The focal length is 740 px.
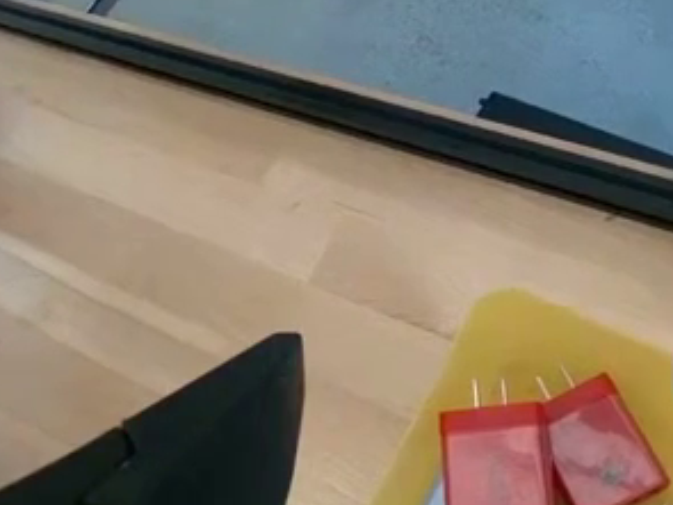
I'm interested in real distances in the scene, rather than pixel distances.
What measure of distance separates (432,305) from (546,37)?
1.25 m

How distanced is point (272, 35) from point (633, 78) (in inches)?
33.01

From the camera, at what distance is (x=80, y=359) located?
47.0 cm

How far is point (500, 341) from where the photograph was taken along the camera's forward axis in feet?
1.25

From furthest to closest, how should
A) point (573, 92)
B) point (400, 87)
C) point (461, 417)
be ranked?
point (400, 87), point (573, 92), point (461, 417)

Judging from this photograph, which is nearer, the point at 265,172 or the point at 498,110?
the point at 265,172

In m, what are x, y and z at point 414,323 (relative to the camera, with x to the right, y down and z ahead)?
(0.044, 0.039, 0.406)

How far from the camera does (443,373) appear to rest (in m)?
0.39

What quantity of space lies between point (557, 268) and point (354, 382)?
12.6cm

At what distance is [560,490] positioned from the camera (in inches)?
12.58

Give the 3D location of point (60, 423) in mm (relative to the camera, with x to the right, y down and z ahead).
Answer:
(-158, 99, 455)

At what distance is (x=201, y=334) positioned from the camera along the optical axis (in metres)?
0.45

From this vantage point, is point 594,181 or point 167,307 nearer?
point 594,181

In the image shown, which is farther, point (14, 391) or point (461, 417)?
point (14, 391)

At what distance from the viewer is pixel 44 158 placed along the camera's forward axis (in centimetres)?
56.0

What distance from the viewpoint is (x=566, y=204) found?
15.92 inches

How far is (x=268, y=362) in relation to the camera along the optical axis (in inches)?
3.71

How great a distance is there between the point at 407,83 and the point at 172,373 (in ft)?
4.00

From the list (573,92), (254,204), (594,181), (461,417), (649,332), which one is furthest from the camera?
(573,92)

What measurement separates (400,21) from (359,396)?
4.567ft

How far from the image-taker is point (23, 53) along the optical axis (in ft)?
2.04

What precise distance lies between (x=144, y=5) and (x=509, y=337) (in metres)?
1.83

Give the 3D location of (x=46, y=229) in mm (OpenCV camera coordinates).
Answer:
(-193, -16, 528)
